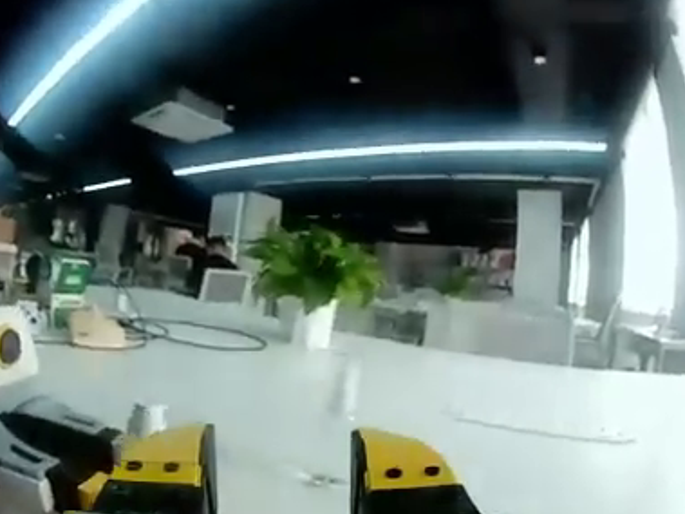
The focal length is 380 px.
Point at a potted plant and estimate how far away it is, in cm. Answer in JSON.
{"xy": [313, 266], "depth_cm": 92.4}
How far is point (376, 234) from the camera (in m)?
5.421
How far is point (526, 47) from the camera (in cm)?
215.1
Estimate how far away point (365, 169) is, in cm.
471.2
